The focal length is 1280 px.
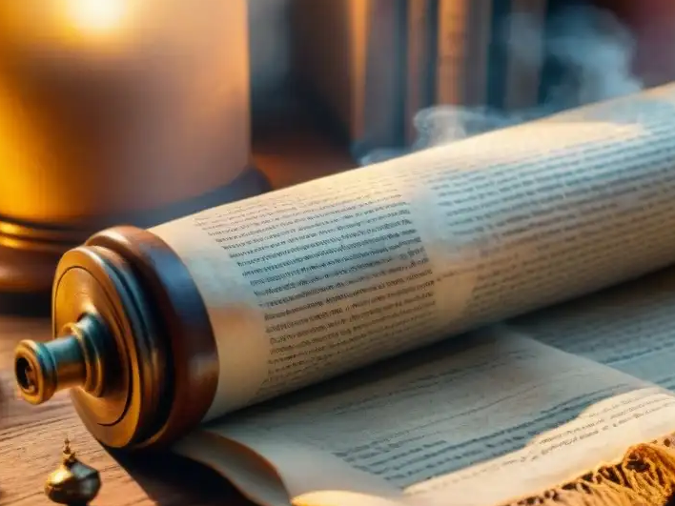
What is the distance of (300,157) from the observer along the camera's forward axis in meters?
1.30

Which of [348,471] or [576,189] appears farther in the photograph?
[576,189]

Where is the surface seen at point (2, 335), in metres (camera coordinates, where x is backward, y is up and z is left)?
(-0.96, -0.06, 0.25)

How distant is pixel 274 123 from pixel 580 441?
2.30ft

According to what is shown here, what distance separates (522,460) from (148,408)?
0.72 ft

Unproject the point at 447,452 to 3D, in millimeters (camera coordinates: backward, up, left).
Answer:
(-763, -119, -66)

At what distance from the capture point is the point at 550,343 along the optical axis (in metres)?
0.92

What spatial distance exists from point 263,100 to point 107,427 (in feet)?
2.20

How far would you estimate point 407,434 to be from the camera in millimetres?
787

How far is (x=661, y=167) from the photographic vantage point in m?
0.97

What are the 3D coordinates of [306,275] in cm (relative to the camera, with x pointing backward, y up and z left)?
(-80, -1, 2)

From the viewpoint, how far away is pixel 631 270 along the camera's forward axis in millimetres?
977

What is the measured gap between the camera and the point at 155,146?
0.99 m

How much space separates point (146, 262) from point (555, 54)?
700 mm

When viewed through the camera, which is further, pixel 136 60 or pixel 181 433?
pixel 136 60

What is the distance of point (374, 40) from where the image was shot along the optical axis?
4.12 feet

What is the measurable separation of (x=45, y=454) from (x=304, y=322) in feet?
0.59

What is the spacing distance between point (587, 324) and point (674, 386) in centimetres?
12

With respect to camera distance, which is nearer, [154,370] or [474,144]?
[154,370]

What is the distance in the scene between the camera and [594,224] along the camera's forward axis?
0.93 metres

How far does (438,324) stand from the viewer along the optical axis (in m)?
0.87
